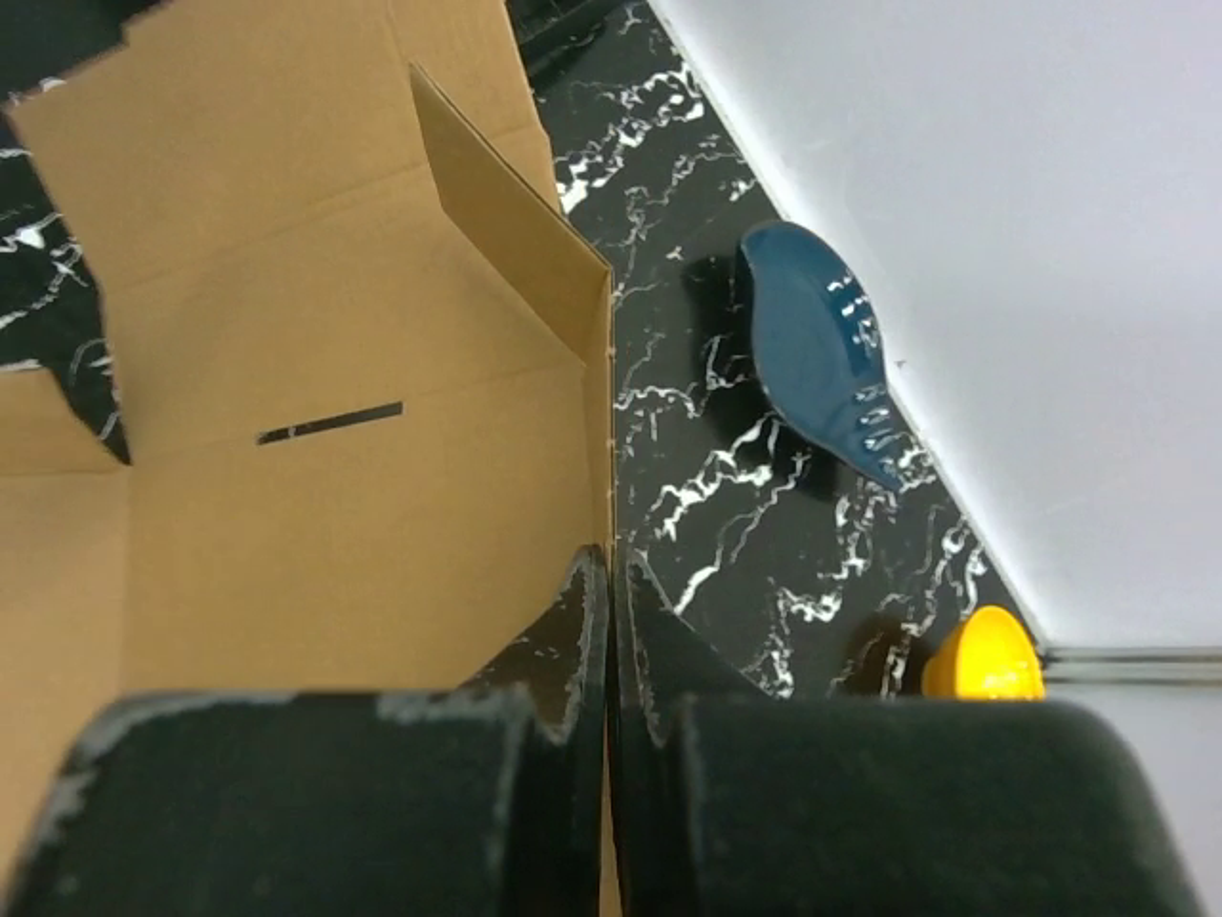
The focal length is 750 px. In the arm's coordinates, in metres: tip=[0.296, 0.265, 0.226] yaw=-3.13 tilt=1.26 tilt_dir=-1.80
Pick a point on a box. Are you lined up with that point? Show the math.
Box: at (325, 253)
Where the gripper would land if lowered straight down: (474, 598)
Offset right in the image: about -0.043 m
Offset up in the image: about 0.103 m
Image right, in the arm's axes = (cos(yaw), sin(yaw)) = (cos(-3.13), sin(-3.13)) = (-1.000, -0.012)
Image up, in the arm's axes = (-sin(yaw), cos(yaw)) = (0.012, -1.000)
Move = offset right * image right + offset up * image up = -0.043 * (-1.000, -0.012) + 0.103 * (0.012, -1.000) = (0.044, -0.102) m
New position = tip + move = (0.296, 0.265) + (0.044, -0.102) = (0.340, 0.163) m
Length of the move = sqrt(0.044^2 + (-0.102)^2) = 0.111 m
Lined up (within 0.02 m)? 0.111 >= 0.02, so no
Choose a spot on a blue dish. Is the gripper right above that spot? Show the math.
Blue dish: at (816, 342)
Where the gripper would land if lowered straight down: (474, 598)
Offset right in the image: about 0.332 m
Offset up in the image: about 0.229 m
Image right, in the arm's axes = (cos(yaw), sin(yaw)) = (cos(-3.13), sin(-3.13)) = (-1.000, -0.012)
Image up, in the arm's axes = (-sin(yaw), cos(yaw)) = (0.012, -1.000)
Move = offset right * image right + offset up * image up = 0.332 * (-1.000, -0.012) + 0.229 * (0.012, -1.000) = (-0.329, -0.233) m
New position = tip + move = (0.296, 0.265) + (-0.329, -0.233) = (-0.033, 0.032) m
Length of the move = sqrt((-0.329)^2 + (-0.233)^2) = 0.403 m
Lined up (within 0.02 m)? 0.403 >= 0.02, so no
